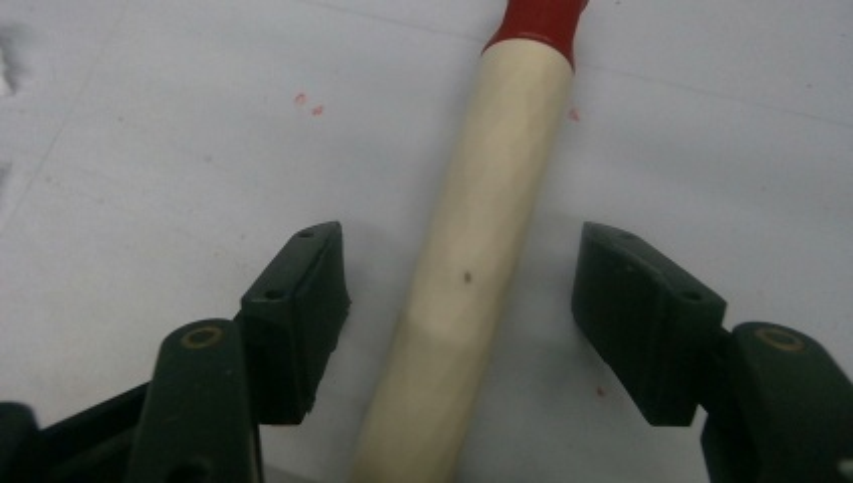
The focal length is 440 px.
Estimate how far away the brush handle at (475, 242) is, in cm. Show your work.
Real span ≈ 2.0 cm
Opposite edges: (431, 229), (516, 255)
Span in pixels = √((516 - 431)² + (255 - 229)²) = 89 px
Depth = focal length · real span / span in pixels = 440 · 2.0 / 89 = 9.9 cm
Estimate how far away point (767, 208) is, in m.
0.115
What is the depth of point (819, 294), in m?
0.109
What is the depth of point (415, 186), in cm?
11.6
